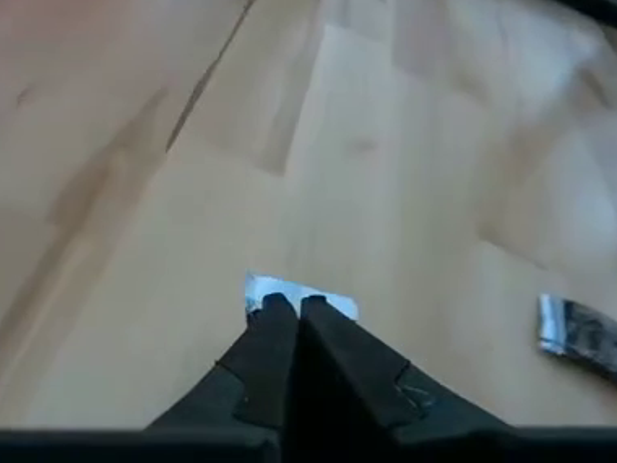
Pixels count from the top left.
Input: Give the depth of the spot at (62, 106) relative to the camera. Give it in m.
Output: 0.183 meters
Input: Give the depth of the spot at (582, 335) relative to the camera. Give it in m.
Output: 0.208 meters
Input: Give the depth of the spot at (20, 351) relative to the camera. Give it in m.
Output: 0.123 meters
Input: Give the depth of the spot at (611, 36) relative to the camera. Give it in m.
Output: 0.553 meters
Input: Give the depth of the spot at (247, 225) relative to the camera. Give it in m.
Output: 0.182 meters
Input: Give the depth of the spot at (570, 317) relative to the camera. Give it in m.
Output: 0.214 meters
